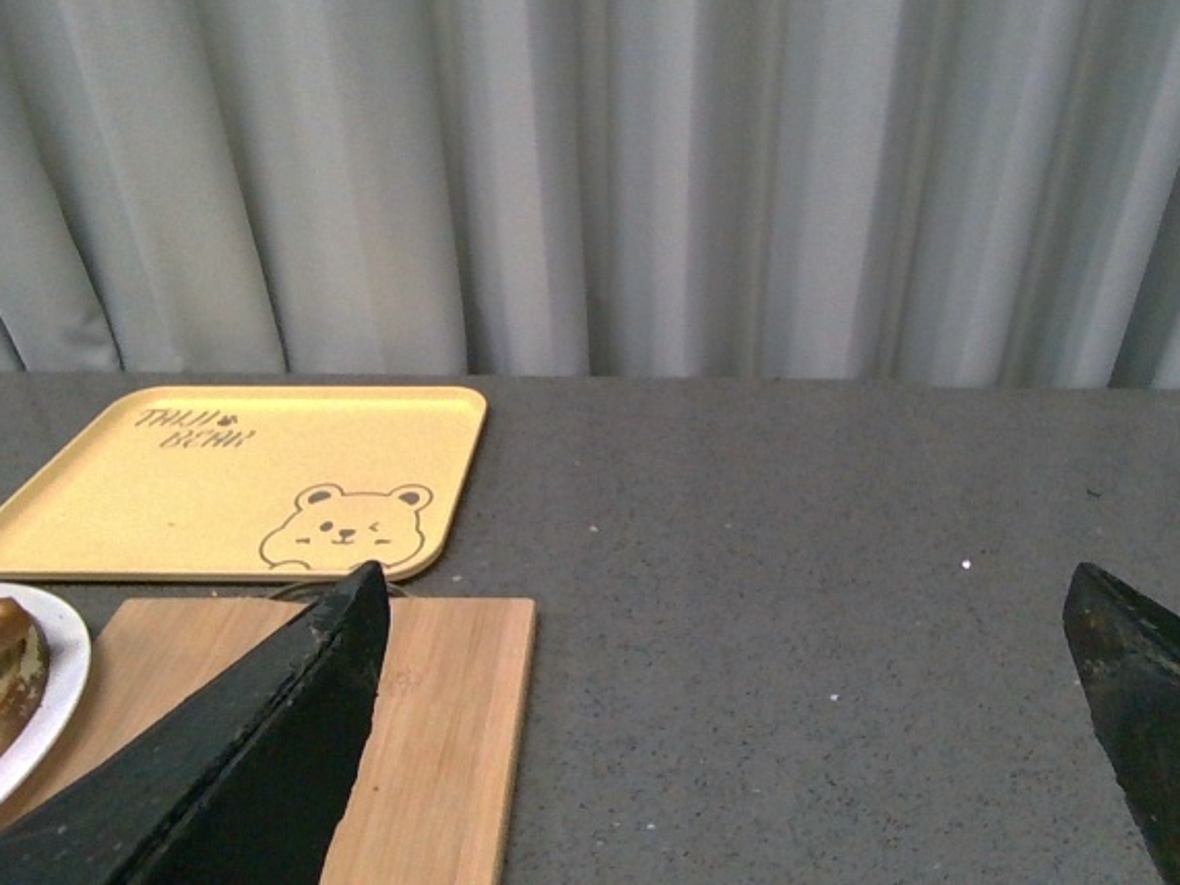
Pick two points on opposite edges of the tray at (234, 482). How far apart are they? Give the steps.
Real span ≈ 31.2 cm
Edges: (25, 484), (461, 484)
Span in pixels = 461 − 25 = 436 px
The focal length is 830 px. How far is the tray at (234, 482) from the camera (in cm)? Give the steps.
Distance = focal length × real span / span in pixels = 830 × 31.2 / 436 = 59.4 cm
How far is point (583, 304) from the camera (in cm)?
73.0
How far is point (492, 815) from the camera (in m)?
0.357
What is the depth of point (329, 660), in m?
0.083
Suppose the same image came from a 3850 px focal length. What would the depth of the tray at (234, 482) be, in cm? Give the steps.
Distance = focal length × real span / span in pixels = 3850 × 31.2 / 436 = 275.5 cm
